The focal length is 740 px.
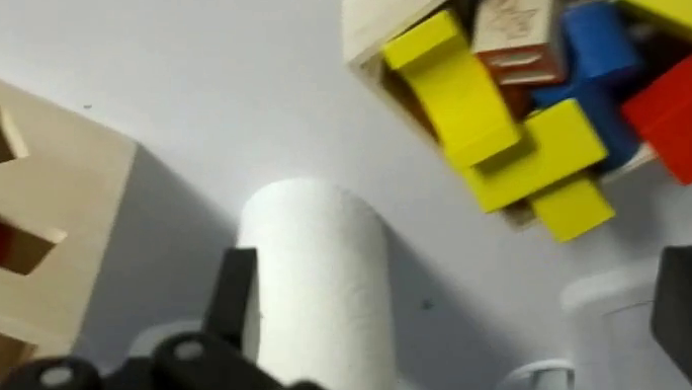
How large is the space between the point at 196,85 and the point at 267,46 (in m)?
0.046

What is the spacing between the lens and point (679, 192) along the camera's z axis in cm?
44.4

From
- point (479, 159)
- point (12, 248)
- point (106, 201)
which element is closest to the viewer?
point (479, 159)

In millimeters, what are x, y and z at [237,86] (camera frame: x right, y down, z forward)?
(-58, -57, 389)

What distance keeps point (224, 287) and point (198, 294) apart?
0.372m

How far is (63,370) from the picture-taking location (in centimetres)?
10.7

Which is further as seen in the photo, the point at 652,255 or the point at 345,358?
the point at 652,255

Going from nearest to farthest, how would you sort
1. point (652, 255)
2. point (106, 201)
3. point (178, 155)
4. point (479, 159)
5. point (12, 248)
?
point (479, 159) → point (12, 248) → point (106, 201) → point (178, 155) → point (652, 255)

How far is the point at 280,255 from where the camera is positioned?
0.382 m

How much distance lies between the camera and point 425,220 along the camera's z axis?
456 millimetres

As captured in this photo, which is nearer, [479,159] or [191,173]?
[479,159]

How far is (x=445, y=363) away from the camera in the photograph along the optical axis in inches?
21.81

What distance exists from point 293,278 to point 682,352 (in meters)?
0.238

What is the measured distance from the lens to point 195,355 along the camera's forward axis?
0.371 feet

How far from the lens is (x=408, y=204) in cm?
44.7

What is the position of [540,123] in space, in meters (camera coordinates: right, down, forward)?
(0.082, -0.030, 0.315)

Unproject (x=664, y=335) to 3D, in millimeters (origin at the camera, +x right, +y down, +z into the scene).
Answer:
(67, 30, 161)

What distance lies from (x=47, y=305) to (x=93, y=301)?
199 mm

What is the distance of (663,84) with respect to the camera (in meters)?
0.308

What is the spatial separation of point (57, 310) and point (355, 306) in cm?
14.2

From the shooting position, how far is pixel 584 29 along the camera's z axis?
296 millimetres

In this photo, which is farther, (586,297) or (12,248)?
(586,297)

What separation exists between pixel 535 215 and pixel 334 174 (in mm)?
122
